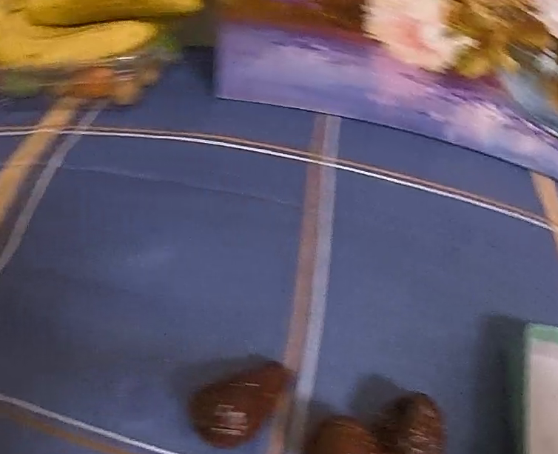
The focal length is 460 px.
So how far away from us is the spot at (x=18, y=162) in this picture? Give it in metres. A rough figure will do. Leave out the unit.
0.32

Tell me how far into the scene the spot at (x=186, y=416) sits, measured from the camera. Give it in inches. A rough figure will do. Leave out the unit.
8

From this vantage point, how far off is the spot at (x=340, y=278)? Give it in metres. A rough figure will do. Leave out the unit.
0.27

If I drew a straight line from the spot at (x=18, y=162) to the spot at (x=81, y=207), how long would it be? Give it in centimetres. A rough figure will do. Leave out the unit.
9

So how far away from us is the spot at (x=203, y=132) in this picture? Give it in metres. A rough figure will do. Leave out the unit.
0.35

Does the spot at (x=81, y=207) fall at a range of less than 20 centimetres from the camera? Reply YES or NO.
NO

